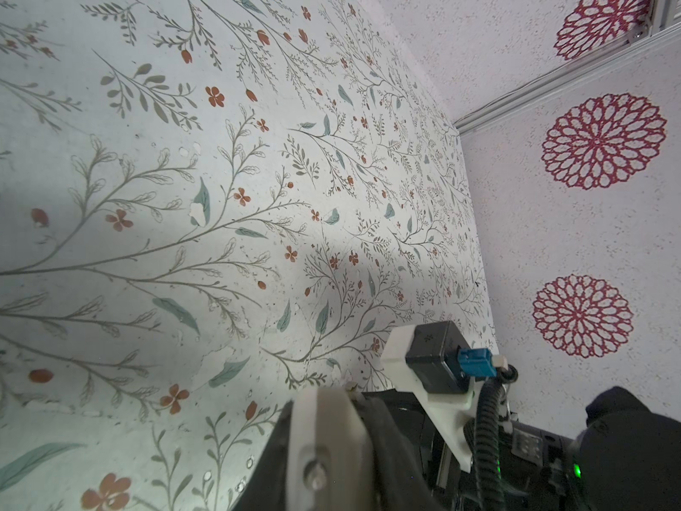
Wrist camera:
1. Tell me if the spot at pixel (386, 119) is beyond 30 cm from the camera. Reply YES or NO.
YES
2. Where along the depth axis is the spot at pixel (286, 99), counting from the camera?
29.6 cm
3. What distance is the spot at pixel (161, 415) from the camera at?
16.2 cm
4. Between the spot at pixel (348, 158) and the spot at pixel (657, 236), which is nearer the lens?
the spot at pixel (348, 158)
